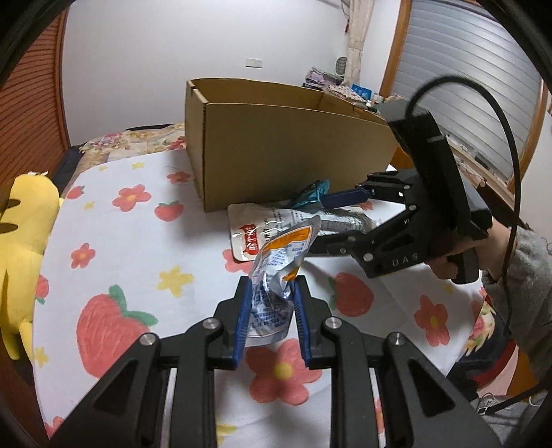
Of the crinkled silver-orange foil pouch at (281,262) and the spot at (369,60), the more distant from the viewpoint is the spot at (369,60).
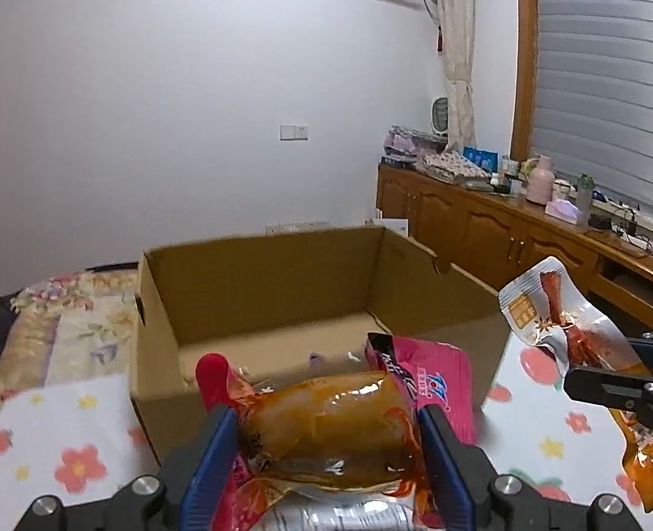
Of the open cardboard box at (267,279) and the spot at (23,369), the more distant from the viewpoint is the spot at (23,369).
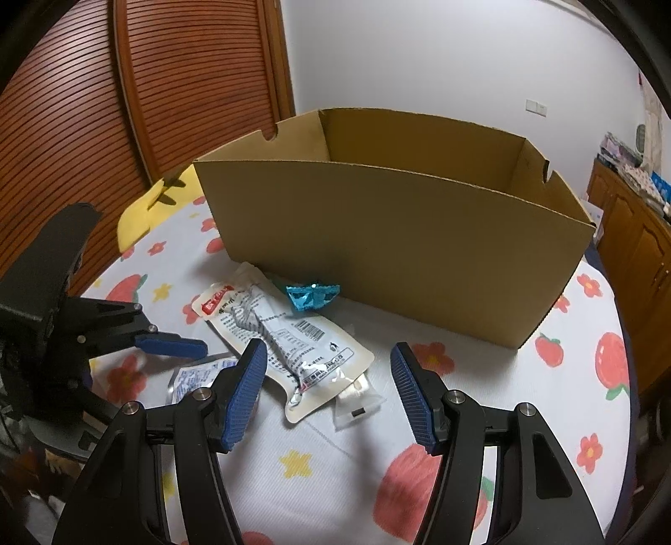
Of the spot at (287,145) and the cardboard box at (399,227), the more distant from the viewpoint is the spot at (287,145).
